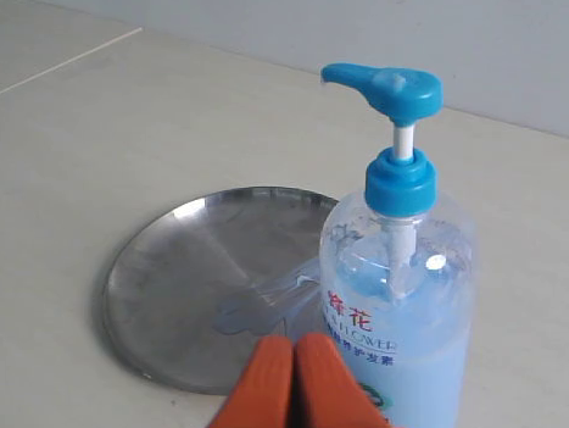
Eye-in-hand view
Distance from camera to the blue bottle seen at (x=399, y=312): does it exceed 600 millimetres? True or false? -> false
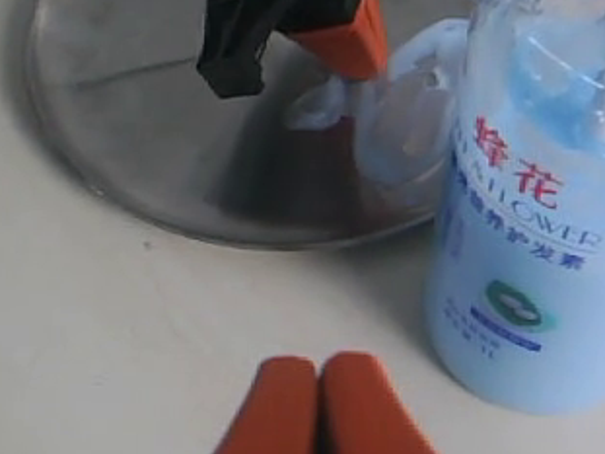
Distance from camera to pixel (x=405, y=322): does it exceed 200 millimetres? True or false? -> true
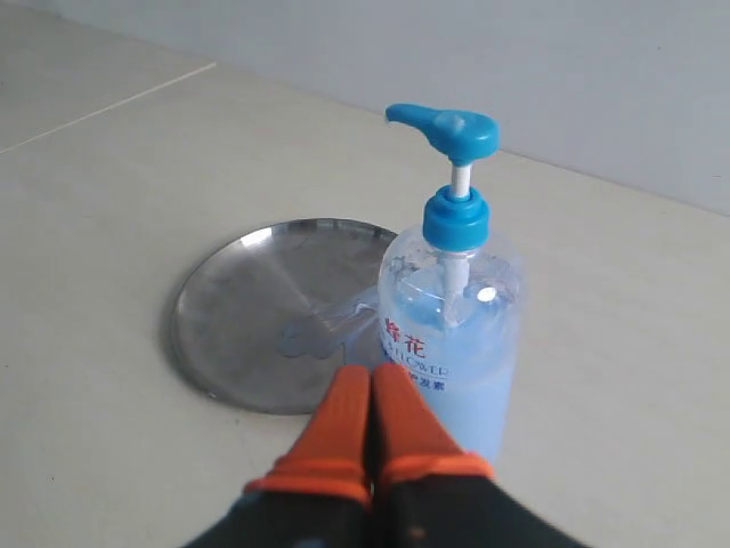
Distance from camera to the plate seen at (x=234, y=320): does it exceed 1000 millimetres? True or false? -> false
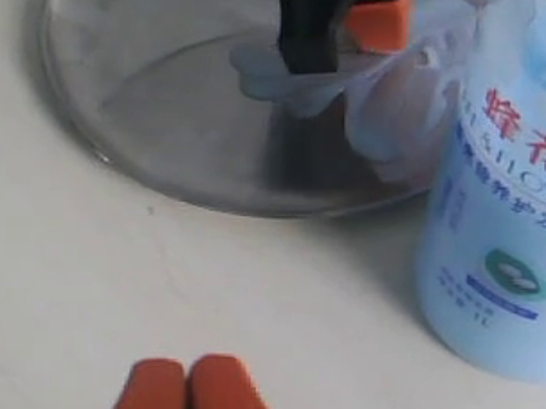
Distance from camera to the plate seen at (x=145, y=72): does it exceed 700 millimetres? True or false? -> false
